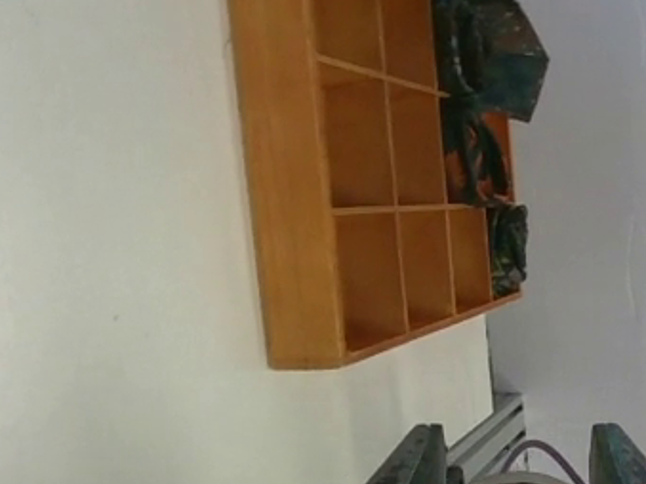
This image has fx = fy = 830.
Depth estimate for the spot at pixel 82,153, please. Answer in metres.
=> Somewhere near 0.395 m.
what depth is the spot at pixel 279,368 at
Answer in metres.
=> About 0.492 m.
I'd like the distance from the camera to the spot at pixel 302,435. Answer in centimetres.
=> Looks like 51.6 cm.
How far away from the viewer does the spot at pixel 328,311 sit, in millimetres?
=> Close to 472 mm.
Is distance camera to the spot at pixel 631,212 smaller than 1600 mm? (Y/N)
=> Y
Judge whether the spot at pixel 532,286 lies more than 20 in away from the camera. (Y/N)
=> Y
